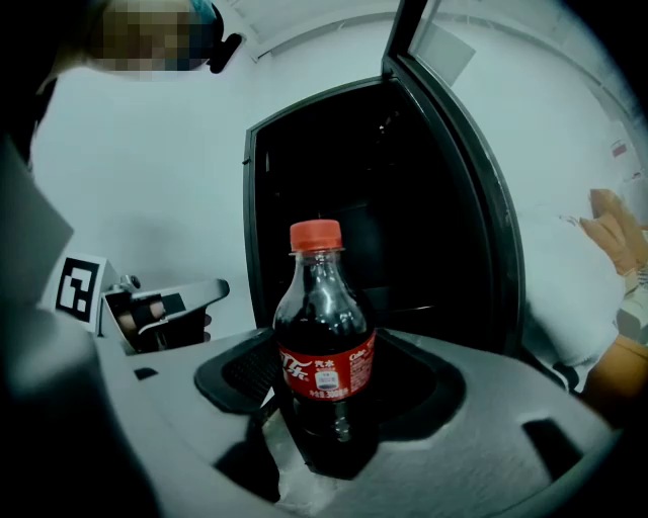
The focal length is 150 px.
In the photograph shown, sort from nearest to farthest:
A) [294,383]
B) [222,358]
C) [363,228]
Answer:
[222,358]
[294,383]
[363,228]

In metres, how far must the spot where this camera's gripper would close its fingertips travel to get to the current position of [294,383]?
0.041

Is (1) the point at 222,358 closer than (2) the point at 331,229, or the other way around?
(1) the point at 222,358

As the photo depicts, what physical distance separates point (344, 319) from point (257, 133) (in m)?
0.420

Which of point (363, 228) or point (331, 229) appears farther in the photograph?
point (363, 228)

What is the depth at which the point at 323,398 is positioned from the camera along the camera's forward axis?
0.065 meters

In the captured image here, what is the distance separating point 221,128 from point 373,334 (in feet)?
3.229

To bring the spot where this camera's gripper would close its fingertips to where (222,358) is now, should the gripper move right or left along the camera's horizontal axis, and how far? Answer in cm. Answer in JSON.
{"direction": "left", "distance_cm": 3.5}

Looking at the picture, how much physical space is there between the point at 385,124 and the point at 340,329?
38.0cm

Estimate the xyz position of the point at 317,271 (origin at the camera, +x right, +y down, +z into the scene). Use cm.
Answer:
(-0.4, 0.8, 7.7)

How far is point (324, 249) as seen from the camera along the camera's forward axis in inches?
2.99

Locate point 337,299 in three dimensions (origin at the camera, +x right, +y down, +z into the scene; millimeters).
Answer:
(6, 22, 74)

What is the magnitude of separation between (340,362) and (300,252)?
0.192ft

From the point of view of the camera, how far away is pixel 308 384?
0.219 ft

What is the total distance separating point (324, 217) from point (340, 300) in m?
0.500

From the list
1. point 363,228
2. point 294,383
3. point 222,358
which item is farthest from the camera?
point 363,228

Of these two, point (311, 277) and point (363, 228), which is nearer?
point (311, 277)

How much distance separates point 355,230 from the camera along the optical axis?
51.3cm

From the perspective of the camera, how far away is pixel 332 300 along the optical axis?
73 millimetres

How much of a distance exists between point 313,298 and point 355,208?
0.490m

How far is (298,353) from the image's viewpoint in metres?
0.067

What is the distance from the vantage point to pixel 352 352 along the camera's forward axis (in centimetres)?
6.6

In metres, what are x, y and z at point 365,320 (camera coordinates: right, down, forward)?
(0.021, 0.033, 0.075)

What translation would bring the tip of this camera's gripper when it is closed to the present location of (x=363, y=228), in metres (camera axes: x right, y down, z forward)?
(0.139, -0.150, 0.398)

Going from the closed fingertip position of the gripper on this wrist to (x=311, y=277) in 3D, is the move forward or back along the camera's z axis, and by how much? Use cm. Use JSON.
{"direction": "back", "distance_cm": 2.9}

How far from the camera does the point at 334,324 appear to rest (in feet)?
0.223

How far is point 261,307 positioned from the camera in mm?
262
